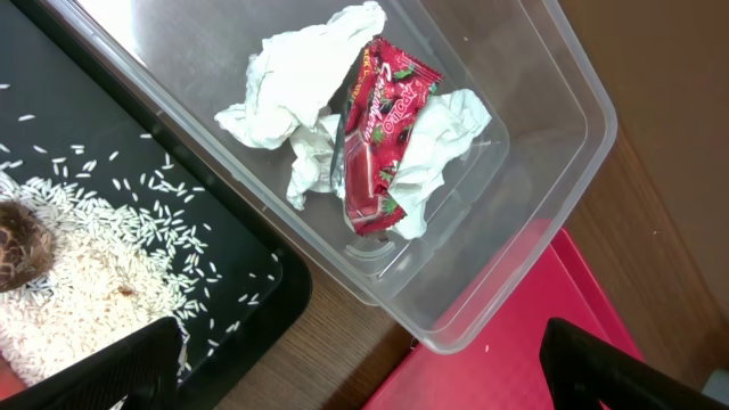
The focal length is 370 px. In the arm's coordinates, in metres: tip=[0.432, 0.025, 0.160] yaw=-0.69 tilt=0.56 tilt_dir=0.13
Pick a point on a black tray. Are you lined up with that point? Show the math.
Black tray: at (89, 113)
Where the gripper would land: (264, 242)
Offset right in the picture ≈ -0.096 m
Offset up in the picture ≈ 0.079 m
Picture right, in the arm's axes = (cos(yaw), sin(yaw)) = (cos(-0.69), sin(-0.69)) = (0.771, -0.637)
Picture up, in the arm's axes = (-sin(yaw), cos(yaw)) = (0.637, 0.771)
Move = offset right · picture right + offset up · picture up = -0.096 · (0.771, -0.637) + 0.079 · (0.637, 0.771) = (-0.024, 0.122) m
Target = tip + move = (0.432, 0.025) + (-0.024, 0.122) = (0.408, 0.147) m
Length of the move = √((-0.024)² + 0.122²) = 0.124 m
Lined up (within 0.02 m)? 0.124 ≥ 0.02, so no
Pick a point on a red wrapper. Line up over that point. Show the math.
Red wrapper: at (399, 81)
Where the gripper would land: (264, 242)
Offset right in the picture ≈ 0.082 m
Offset up in the picture ≈ 0.107 m
Picture right, in the arm's axes = (cos(yaw), sin(yaw)) = (cos(-0.69), sin(-0.69)) = (0.771, -0.637)
Picture up, in the arm's axes = (-sin(yaw), cos(yaw)) = (0.637, 0.771)
Move = offset right · picture right + offset up · picture up = 0.082 · (0.771, -0.637) + 0.107 · (0.637, 0.771) = (0.131, 0.030) m
Target = tip + move = (0.432, 0.025) + (0.131, 0.030) = (0.563, 0.055) m
Length of the move = √(0.131² + 0.030²) = 0.134 m
Lined up before the move (within 0.02 m)? 0.134 ≥ 0.02, so no
